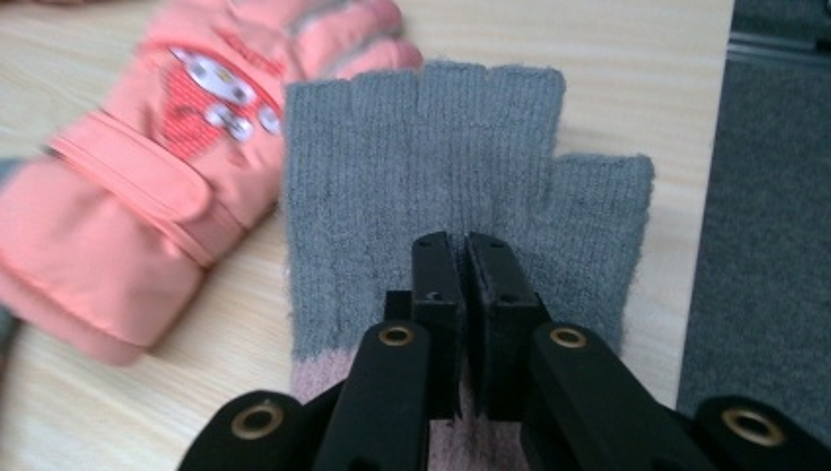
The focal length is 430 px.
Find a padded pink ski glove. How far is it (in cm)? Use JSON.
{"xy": [130, 209], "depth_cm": 14.8}
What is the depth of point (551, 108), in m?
0.12
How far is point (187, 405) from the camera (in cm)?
15.7
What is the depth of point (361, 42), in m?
0.20
